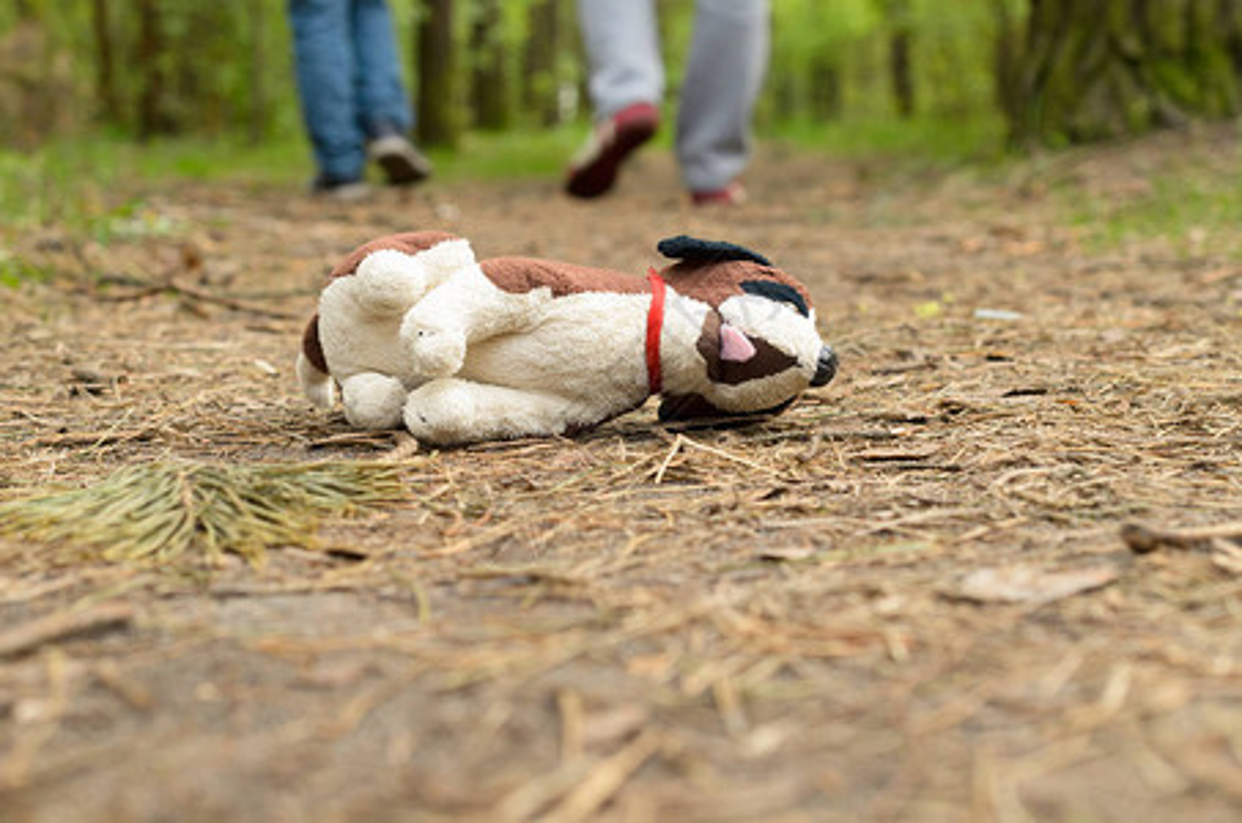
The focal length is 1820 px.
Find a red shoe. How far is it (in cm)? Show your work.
Position in the image: (610, 149)
Endpoints: (571, 193), (651, 105)
Span in the image = sqrt((651 - 571)^2 + (193 - 105)^2) = 119 px
True span: about 20.0 cm
Distance from the camera = focal length * true span / span in the image = 1820 * 20.0 / 119 = 305.9 cm
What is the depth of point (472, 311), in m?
1.325
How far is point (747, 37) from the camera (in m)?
2.987
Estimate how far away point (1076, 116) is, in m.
3.426
